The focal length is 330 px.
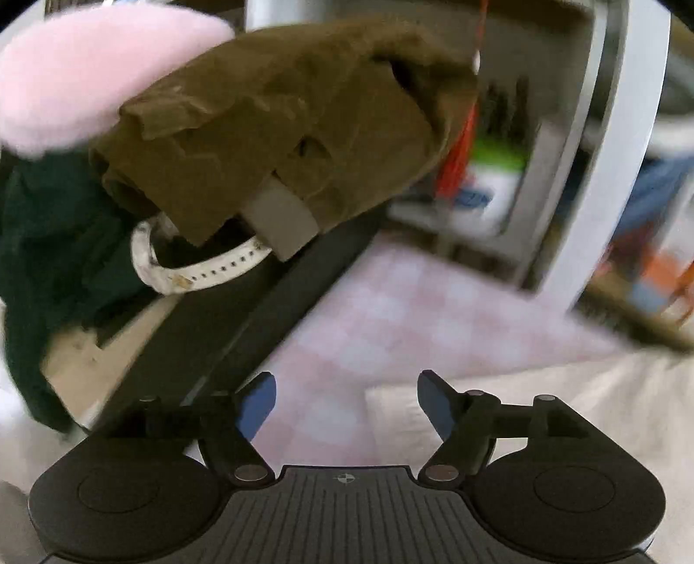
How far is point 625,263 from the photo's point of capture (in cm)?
24.2

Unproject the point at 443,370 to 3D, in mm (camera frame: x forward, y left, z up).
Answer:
(198, -62, -57)

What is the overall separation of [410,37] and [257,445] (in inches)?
9.98

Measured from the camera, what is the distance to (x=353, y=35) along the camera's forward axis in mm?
141

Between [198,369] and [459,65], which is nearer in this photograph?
[198,369]

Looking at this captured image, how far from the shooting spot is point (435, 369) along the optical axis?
19.8cm

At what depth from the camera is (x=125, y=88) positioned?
0.607ft

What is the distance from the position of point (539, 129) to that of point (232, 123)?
0.927 feet

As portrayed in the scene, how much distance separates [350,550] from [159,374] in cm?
15.1

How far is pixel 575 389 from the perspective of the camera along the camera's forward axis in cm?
18.7

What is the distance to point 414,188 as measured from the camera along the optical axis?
0.354 metres

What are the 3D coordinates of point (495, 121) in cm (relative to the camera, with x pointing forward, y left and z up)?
(35.5, -19.2, 21.1)

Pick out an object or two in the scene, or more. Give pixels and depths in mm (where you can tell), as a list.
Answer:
- dark bar [259, 320]: 180 mm
- white shirt [623, 405]
- white watch strap [193, 267]: 173 mm

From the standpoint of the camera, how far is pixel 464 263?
295mm

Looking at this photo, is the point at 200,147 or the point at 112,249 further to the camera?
the point at 112,249

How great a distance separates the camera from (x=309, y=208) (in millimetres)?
184

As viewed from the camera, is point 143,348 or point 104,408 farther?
point 143,348

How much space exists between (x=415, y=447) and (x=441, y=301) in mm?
123
